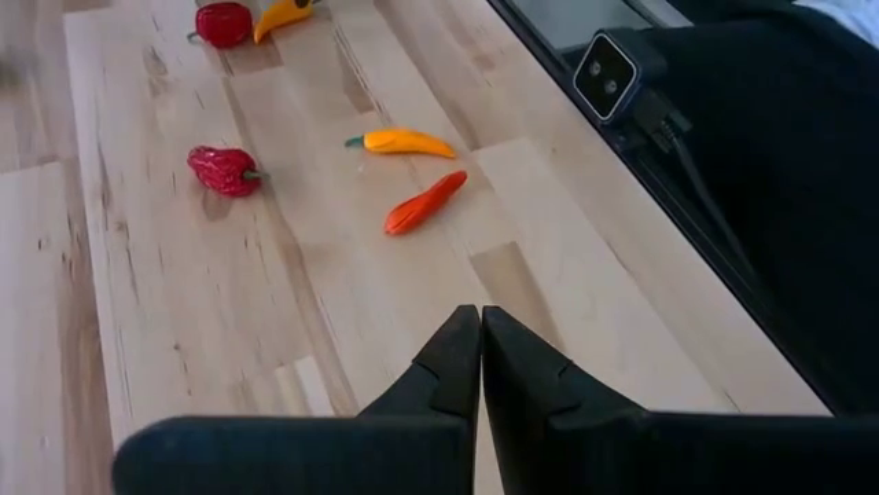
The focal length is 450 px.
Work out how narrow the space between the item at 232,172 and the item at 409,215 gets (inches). 3 inches.
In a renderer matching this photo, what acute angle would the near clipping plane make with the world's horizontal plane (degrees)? 31°.
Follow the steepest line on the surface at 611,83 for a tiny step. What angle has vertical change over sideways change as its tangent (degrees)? 82°.
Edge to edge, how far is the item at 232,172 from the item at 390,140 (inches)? 2 inches.
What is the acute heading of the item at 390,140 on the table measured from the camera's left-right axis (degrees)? 2°.
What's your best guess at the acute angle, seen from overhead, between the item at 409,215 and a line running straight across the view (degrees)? 38°.
